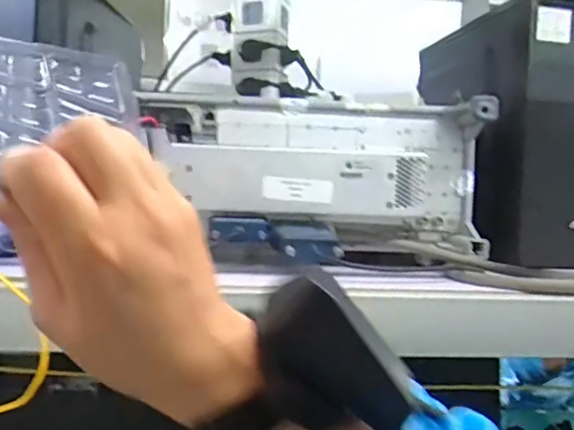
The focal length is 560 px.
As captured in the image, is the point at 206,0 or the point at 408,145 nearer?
the point at 408,145

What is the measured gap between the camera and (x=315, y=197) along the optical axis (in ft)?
2.003

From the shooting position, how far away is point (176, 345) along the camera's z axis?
0.693 ft

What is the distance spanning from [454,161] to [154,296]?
54.0 centimetres

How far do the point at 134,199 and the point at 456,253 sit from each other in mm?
510

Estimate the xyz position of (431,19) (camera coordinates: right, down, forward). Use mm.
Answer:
(282, -381, 1104)

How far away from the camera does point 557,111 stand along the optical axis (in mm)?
962

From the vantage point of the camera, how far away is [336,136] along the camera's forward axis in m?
0.652

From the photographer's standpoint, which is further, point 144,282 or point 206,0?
point 206,0

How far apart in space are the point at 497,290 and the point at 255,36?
54.8cm

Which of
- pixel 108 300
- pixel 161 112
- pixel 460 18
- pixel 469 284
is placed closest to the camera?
pixel 108 300

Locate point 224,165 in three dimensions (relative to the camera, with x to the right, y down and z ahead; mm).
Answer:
(-66, -52, 589)

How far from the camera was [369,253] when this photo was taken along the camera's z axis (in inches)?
26.67

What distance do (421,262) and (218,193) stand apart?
0.907 ft

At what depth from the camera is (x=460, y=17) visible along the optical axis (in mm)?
1074

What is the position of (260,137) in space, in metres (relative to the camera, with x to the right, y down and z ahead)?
(-0.031, -0.091, 0.651)

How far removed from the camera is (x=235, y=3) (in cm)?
88.3

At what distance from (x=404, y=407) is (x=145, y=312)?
0.345 ft

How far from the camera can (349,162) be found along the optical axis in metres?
0.613

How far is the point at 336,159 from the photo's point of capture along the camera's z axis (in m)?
0.607

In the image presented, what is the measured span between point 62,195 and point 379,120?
1.661ft

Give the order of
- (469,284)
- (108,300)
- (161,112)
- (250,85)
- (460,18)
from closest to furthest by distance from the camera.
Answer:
(108,300)
(469,284)
(161,112)
(250,85)
(460,18)

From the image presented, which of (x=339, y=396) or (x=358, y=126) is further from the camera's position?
(x=358, y=126)
